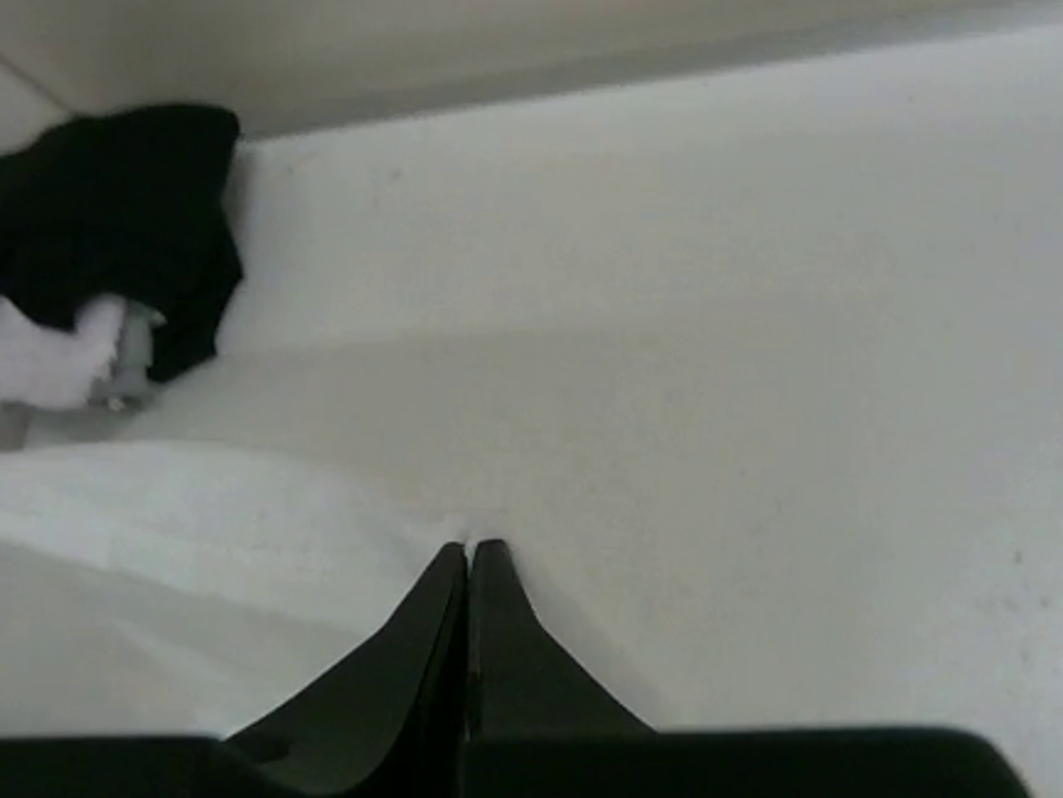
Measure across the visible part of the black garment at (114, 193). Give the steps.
True size: about 16.2 cm
Endpoints: (69, 327), (144, 109)
Size in the image = sqrt((144 - 69)^2 + (327 - 109)^2) = 231 px
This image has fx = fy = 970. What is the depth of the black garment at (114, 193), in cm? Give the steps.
Distance from the camera = focal length * true size / size in the image = 970 * 16.2 / 231 = 68.0 cm
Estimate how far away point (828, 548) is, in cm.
44.1
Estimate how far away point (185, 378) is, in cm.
68.5
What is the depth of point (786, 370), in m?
0.48
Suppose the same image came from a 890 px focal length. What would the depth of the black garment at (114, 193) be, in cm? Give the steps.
Distance from the camera = focal length * true size / size in the image = 890 * 16.2 / 231 = 62.4 cm
